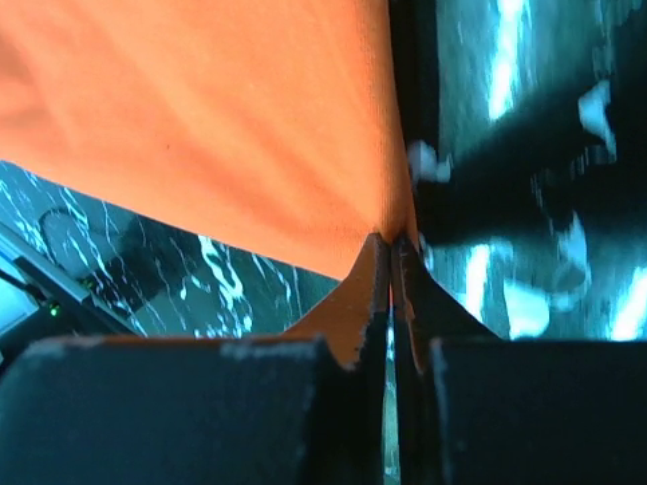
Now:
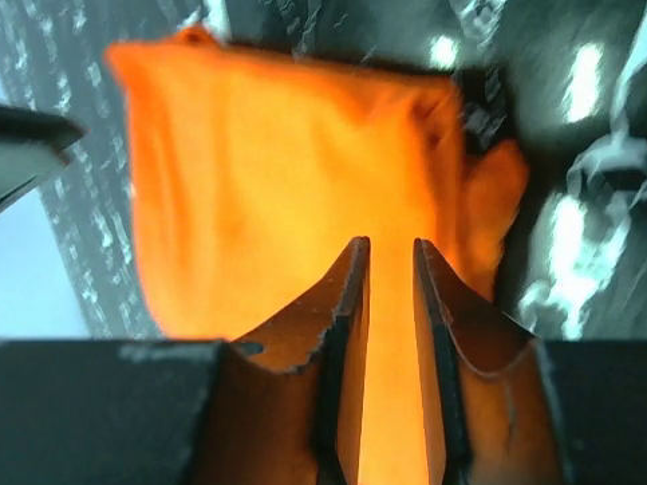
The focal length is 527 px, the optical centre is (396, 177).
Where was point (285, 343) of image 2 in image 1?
on the gripper
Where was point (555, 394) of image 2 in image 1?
on the gripper
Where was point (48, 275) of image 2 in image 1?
out of view
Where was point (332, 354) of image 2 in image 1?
on the gripper
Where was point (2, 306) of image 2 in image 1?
out of view
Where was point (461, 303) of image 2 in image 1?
on the gripper
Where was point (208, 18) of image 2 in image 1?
out of view
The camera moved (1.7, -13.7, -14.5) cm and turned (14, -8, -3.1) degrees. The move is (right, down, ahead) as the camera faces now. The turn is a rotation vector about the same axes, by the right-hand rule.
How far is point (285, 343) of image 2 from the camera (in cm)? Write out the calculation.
Same point in image 1: it moves with the camera, so can't triangulate
Estimated depth ≈ 7.5 cm
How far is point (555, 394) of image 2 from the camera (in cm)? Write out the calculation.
Same point in image 1: it moves with the camera, so can't triangulate
Estimated depth ≈ 3.2 cm
